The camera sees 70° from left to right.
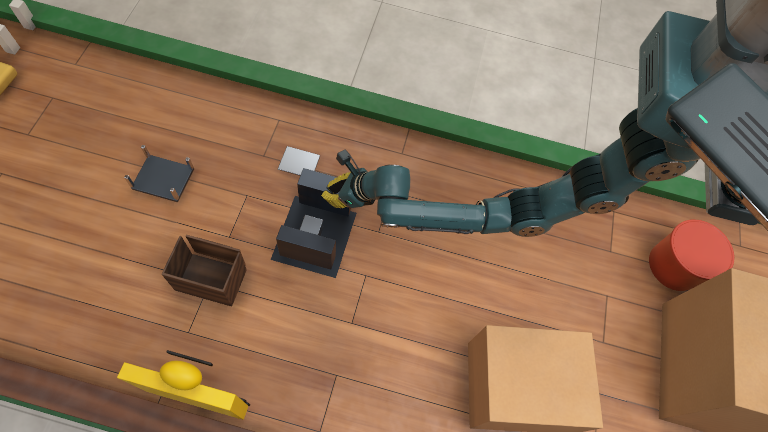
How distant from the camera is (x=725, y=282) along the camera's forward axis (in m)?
1.213

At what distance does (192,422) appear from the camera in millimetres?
1157

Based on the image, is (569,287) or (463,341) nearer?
(463,341)

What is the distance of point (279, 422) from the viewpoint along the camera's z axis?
4.089ft

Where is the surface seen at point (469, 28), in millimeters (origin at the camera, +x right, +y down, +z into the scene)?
(465, -1021, 2976)

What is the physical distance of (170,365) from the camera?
3.298ft

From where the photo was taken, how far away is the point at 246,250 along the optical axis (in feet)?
4.649

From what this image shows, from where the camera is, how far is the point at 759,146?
55.1cm

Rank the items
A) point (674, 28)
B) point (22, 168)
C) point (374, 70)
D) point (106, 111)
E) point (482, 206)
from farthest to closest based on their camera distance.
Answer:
point (374, 70) > point (106, 111) > point (22, 168) > point (482, 206) > point (674, 28)

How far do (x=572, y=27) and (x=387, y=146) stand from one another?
6.502 feet

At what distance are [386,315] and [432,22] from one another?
6.806 feet

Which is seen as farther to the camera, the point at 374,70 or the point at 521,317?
the point at 374,70

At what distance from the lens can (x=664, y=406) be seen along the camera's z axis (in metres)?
1.316

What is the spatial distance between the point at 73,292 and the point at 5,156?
0.456 meters

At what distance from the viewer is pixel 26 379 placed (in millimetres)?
1164

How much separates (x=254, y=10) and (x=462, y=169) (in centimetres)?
185.9

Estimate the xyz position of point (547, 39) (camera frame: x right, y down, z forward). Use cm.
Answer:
(89.5, -96.6, 299.4)

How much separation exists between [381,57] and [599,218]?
1.648 meters

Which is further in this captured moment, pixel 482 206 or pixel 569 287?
pixel 569 287

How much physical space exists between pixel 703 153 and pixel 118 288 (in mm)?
1277

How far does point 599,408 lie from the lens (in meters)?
1.147

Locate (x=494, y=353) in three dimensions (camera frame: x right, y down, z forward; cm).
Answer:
(23.8, 29.6, 117.7)

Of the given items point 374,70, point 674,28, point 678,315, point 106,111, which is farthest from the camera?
point 374,70
